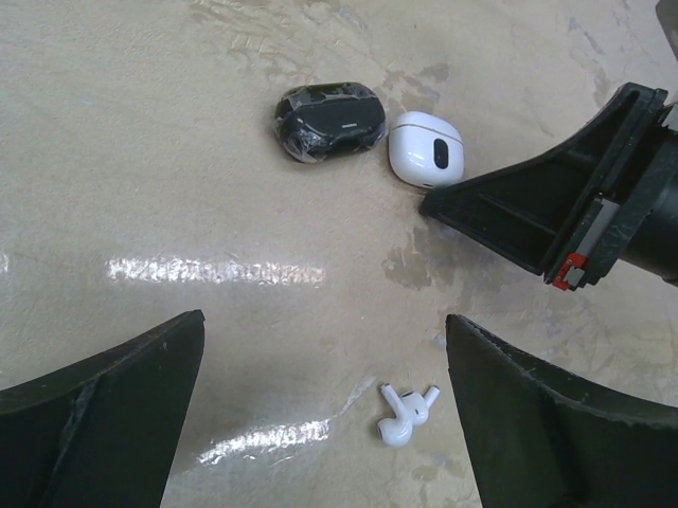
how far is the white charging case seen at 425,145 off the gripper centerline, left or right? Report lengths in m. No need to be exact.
right: 0.06 metres
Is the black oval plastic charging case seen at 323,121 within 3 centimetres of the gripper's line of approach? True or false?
true
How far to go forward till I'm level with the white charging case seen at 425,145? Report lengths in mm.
129 millimetres
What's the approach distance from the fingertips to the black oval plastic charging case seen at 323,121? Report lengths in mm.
106 millimetres
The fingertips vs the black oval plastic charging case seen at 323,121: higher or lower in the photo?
lower
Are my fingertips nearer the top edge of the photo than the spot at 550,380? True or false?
true
